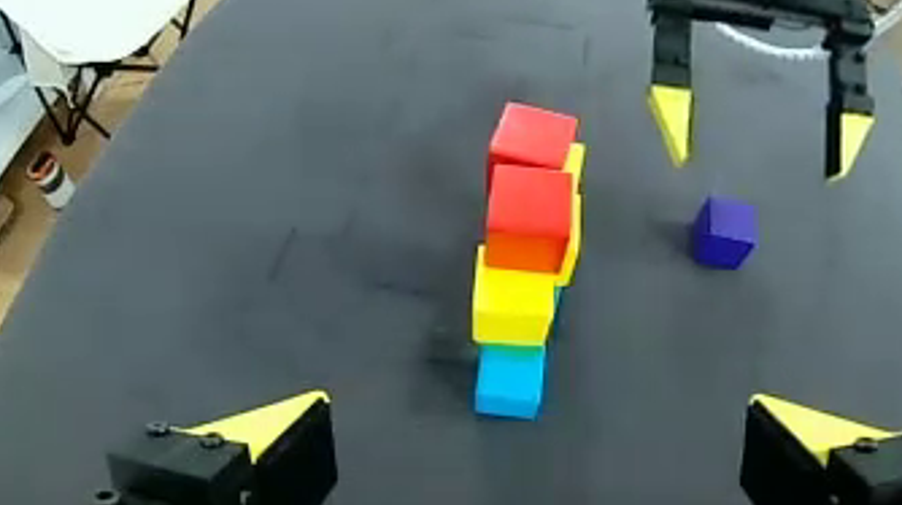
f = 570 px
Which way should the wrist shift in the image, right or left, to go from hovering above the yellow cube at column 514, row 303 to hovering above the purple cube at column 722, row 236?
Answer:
right
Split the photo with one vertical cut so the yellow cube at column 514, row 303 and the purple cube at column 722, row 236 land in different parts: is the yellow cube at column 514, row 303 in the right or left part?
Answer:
left
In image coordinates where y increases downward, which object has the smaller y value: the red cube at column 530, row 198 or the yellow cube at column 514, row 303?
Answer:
the red cube
